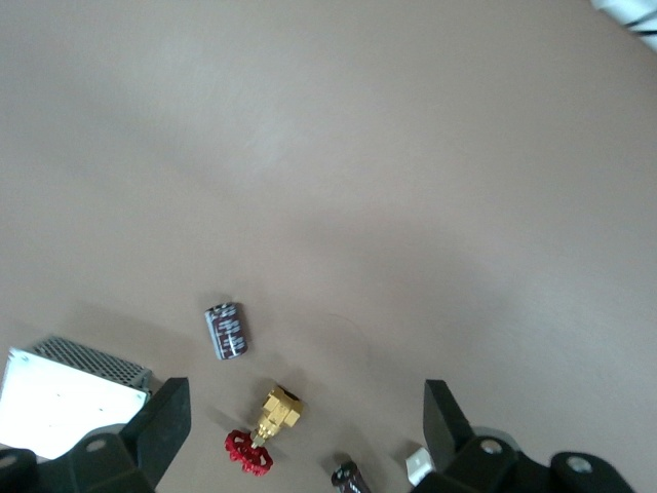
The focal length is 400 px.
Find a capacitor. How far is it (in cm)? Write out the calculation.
Pixel: (228, 331)
Edge pixels: (220, 304), (233, 358)
Apparent size = √((233 − 220)² + (358 − 304)²) = 56 px
Actual size ≈ 5.1 cm
Distance from the camera = focal length × actual size ÷ apparent size = 400 × 5.1 ÷ 56 = 36.4 cm
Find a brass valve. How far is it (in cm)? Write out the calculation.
Pixel: (269, 425)
Edge pixels: (261, 414), (293, 426)
Apparent size = √((293 − 261)² + (426 − 414)²) = 34 px
Actual size ≈ 3.4 cm
Distance from the camera = focal length × actual size ÷ apparent size = 400 × 3.4 ÷ 34 = 40.0 cm
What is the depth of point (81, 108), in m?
0.358
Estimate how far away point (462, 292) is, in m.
0.372
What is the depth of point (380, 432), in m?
0.397
